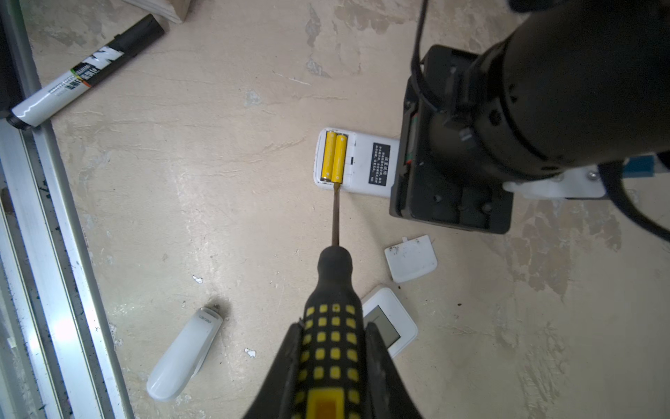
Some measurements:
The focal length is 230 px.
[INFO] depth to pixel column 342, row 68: 243 mm
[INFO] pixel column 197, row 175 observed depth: 223 mm
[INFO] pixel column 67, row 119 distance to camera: 214 mm
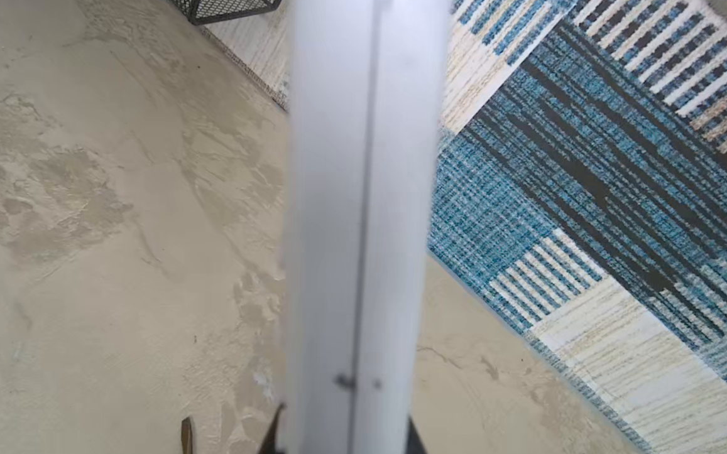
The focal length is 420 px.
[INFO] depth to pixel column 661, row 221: 432 mm
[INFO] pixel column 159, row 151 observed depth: 347 mm
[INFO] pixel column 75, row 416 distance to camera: 220 mm
